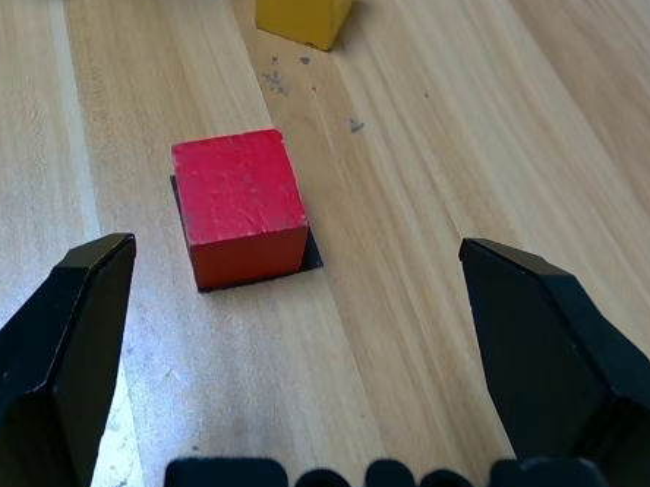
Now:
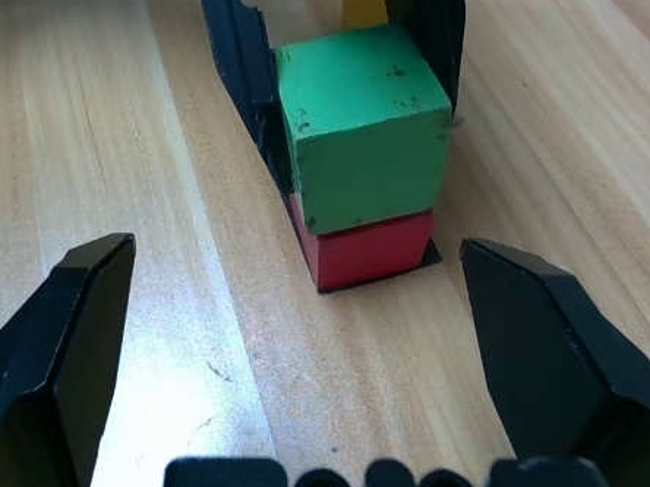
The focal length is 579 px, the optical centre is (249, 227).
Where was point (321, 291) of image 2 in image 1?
[201, 290]
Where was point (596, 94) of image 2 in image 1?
[492, 110]
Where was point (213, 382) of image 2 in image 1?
hidden
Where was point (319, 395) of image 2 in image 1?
[187, 394]
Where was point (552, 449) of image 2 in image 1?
on the gripper
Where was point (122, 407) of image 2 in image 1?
out of view
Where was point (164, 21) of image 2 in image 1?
out of view
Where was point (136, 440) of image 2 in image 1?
out of view
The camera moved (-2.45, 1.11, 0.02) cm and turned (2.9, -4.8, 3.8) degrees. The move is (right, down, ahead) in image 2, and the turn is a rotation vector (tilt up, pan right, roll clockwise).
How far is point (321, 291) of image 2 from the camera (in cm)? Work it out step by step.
In image 1: (201, 290)
Lens distortion: small
With the camera's turn undone = (201, 290) rotated by (-2.9, 4.8, -3.8) degrees = (255, 321)
Parallax in x = 255 - 321 = -66 px
Pixels from centre = 255 - 249 = 6 px
Depth = (focal length · move right - pixels from centre · move ahead) / parallax = (579 · (-2.45) - 6 · 0.02) / (-66) = (-1418.55 - 0.12) / (-66) = -1418.67 / (-66) = 21.5 cm
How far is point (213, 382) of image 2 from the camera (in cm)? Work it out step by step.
In image 1: hidden, so can't triangulate
Depth by eye ≈ 20.1 cm
